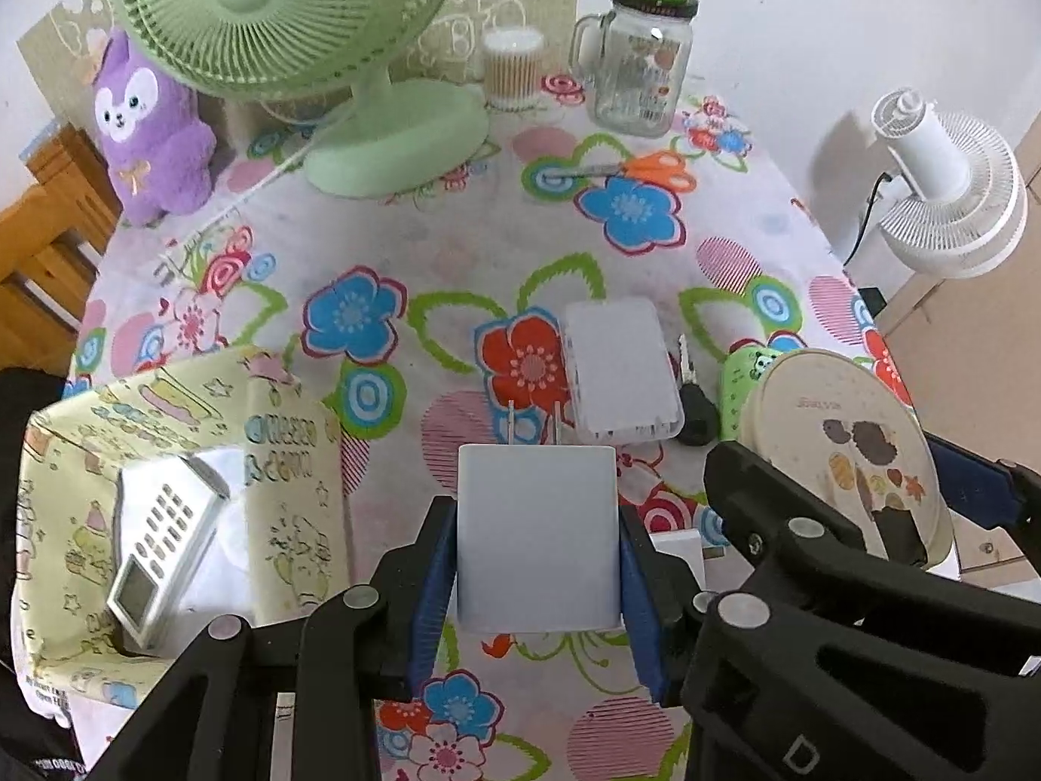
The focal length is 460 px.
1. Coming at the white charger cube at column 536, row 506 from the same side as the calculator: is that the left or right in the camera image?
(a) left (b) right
(a) left
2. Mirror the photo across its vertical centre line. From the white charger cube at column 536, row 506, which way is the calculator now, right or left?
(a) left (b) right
(b) right
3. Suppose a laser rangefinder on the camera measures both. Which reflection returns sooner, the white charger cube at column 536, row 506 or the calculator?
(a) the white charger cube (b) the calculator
(a) the white charger cube
